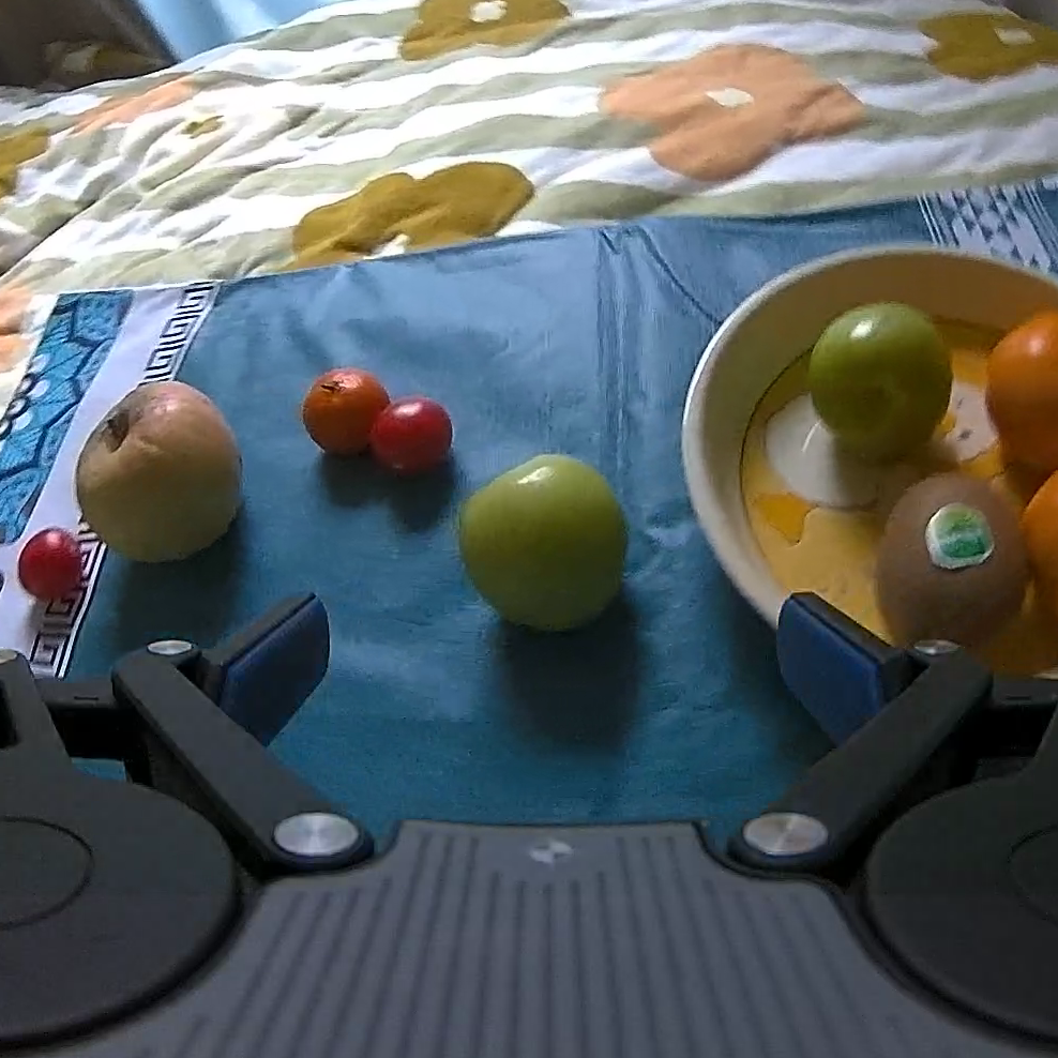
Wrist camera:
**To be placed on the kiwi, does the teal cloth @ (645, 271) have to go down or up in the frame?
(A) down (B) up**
(A)

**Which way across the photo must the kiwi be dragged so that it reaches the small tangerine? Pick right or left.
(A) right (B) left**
(B)

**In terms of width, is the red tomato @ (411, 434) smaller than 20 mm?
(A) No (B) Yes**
(A)

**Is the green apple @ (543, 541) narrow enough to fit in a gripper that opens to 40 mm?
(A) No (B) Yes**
(A)

